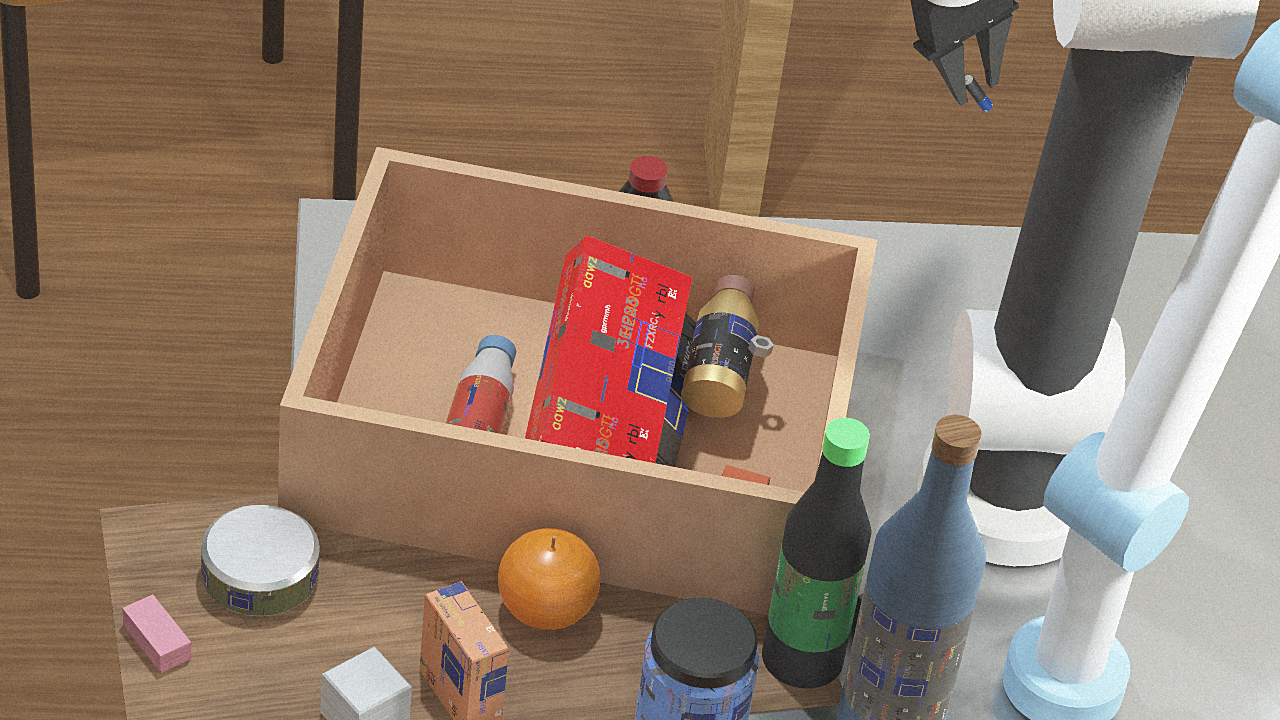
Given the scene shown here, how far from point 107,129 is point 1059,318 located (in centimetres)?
196.5

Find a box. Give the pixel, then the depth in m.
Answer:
(609, 353), 2.266 m

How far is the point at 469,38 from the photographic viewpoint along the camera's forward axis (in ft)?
13.363

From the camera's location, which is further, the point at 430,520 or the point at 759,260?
the point at 759,260

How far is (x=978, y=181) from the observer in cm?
395.9

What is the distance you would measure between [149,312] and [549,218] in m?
1.312

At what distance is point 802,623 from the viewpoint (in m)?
2.176

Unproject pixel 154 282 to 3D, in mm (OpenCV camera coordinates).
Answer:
(-579, -92, 3675)

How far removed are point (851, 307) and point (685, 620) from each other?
1.107ft

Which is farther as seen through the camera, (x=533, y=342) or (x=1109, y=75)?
(x=533, y=342)

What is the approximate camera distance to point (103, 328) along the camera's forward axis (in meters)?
3.610

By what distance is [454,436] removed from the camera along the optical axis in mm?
2203

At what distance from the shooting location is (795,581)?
7.067 ft

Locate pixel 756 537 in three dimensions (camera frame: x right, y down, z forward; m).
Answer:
(0.084, 0.128, 2.217)

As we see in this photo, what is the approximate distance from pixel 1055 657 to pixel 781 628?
19.6 cm

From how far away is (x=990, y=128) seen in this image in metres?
4.041

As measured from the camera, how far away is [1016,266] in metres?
2.185

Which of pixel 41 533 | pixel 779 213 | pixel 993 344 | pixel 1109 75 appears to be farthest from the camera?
pixel 779 213
